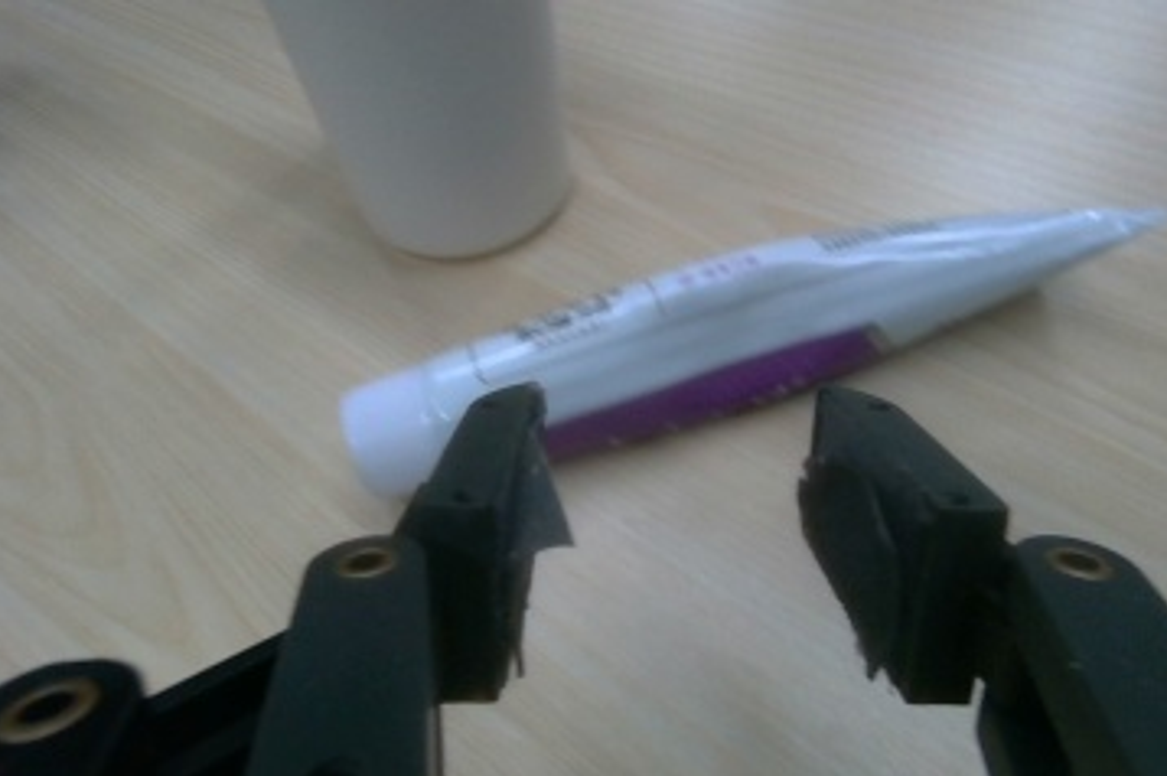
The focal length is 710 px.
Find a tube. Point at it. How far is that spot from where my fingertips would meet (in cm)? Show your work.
Where the fingertips would meet: pixel (667, 432), depth ≈ 11.2 cm
Tube: pixel (712, 337), depth ≈ 16.5 cm
Forward = object depth - fingertip depth = 16.5 - 11.2 = 5.3 cm
Right of the fingertips ≈ 1.5 cm
Down from the fingertips ≈ -1.9 cm
Straight-line distance = sqrt(forward^2 + right^2 + down^2) = sqrt(5.3^2 + 1.5^2 + (-1.9)^2) = 5.8 cm
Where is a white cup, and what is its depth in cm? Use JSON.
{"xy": [422, 73], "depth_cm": 16.7}
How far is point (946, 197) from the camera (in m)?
0.221
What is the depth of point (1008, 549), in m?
0.070
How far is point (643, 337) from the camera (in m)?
0.162
